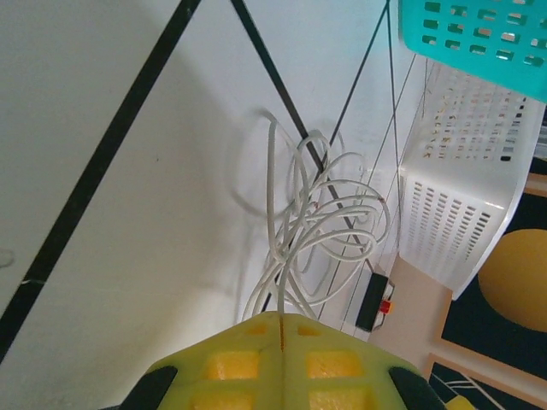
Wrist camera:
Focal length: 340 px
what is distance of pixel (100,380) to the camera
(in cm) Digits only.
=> 7.5
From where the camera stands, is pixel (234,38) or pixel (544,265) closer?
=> pixel (234,38)
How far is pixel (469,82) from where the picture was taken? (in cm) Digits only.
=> 37.1
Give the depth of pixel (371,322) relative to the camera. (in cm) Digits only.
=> 38.8
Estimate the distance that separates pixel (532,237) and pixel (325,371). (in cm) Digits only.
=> 70.0
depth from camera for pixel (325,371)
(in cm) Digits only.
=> 7.3
